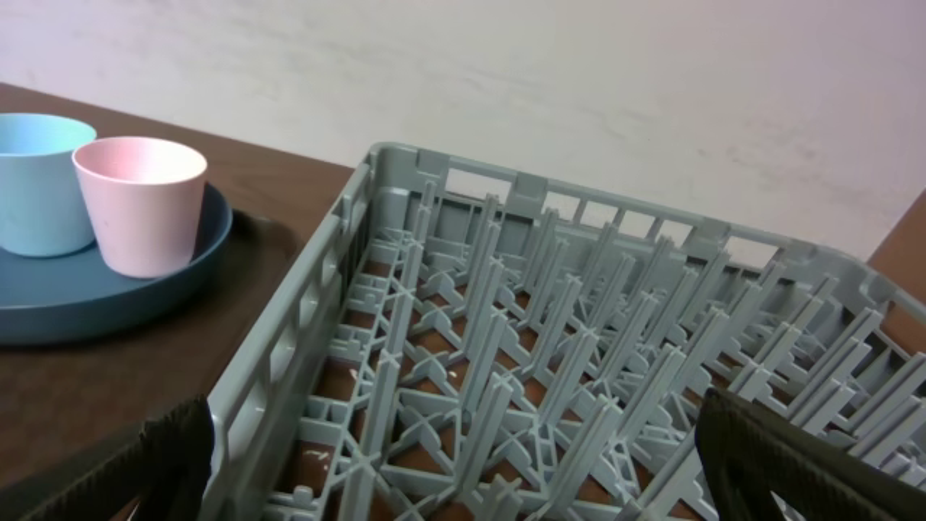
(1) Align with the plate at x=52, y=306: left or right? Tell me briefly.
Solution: left
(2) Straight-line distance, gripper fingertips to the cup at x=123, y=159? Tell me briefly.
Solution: Something like 35.6 cm.
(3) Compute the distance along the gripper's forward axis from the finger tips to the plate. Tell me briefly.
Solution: Approximately 14.6 cm.
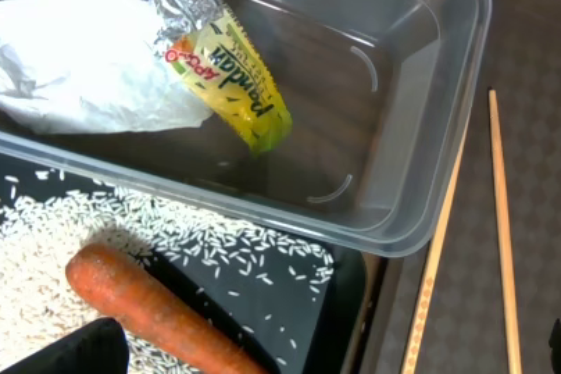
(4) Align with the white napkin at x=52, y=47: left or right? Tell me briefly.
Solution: left
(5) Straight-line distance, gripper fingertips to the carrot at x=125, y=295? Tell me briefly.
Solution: Something like 16.6 cm.
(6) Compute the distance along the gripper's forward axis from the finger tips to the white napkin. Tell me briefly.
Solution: Approximately 16.7 cm.
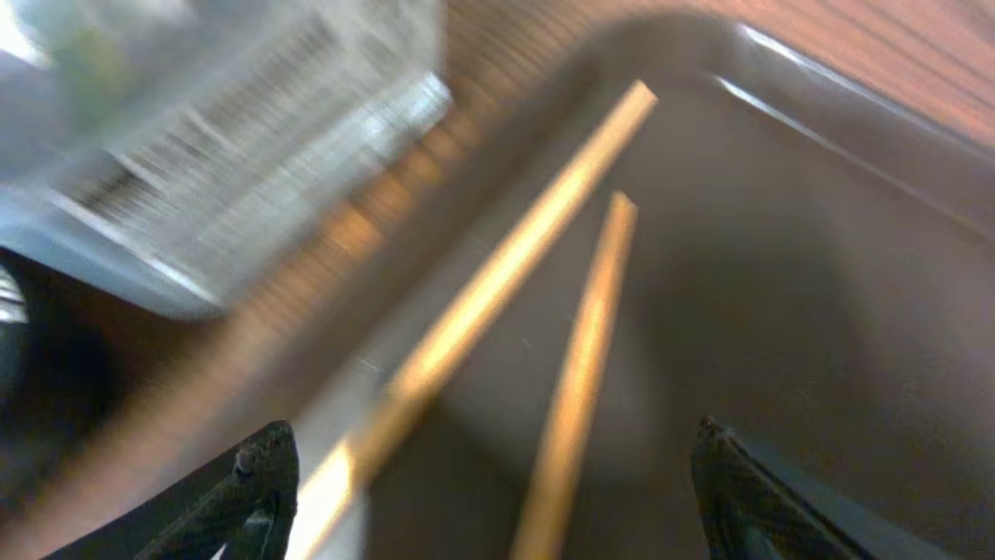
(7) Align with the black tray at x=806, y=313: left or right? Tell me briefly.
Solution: right
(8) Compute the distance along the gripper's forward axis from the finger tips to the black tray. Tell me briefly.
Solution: Approximately 5.7 cm.
